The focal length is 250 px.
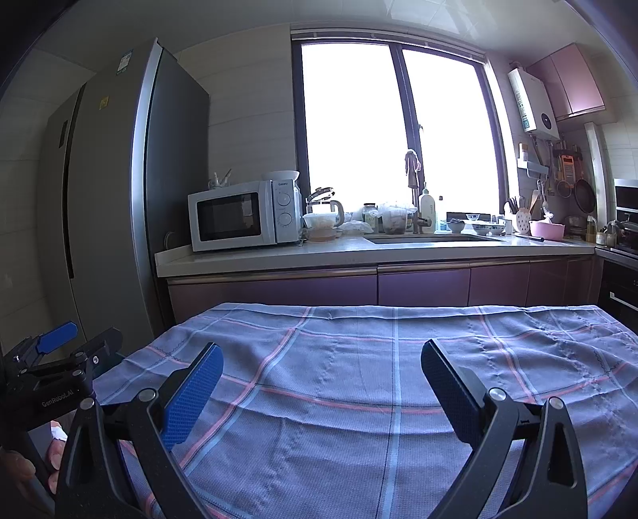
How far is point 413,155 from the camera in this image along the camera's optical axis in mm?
942

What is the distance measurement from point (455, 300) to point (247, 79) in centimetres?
154.7

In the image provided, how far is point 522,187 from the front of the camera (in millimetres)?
1138

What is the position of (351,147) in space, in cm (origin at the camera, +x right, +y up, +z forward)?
(17.6, 74.8, 126.8)

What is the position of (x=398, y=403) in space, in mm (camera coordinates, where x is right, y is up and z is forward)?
(82, -132, 225)

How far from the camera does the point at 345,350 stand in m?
0.34

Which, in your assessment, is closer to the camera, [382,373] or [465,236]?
[382,373]

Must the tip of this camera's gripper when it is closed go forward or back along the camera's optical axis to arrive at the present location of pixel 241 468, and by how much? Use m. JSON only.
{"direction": "forward", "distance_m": 0.022}

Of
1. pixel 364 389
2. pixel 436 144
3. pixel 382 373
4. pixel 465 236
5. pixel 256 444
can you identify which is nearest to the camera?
pixel 256 444

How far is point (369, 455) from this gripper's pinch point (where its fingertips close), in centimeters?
12.6

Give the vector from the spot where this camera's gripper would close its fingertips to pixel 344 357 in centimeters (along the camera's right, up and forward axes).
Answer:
(3.2, -7.4, 19.6)

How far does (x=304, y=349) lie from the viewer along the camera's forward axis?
35.3 cm

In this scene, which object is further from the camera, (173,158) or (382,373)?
(173,158)

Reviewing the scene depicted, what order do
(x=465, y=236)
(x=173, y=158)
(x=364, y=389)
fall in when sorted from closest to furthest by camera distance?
1. (x=364, y=389)
2. (x=173, y=158)
3. (x=465, y=236)

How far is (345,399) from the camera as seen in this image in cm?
24.1

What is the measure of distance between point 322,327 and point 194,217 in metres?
0.77

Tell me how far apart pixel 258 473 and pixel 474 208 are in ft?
5.63

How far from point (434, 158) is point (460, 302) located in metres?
1.01

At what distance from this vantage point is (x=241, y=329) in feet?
1.36

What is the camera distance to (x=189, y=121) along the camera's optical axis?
2.922 ft

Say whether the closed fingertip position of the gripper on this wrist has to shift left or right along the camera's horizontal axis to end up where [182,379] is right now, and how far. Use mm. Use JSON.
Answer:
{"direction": "left", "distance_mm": 53}

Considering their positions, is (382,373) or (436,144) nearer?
(382,373)

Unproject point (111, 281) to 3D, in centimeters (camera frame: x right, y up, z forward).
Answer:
(-75.4, -1.4, 64.2)

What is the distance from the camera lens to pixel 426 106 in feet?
3.91

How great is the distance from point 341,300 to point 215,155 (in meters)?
1.07

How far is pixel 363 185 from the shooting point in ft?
4.32

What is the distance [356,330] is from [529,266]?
2.801ft
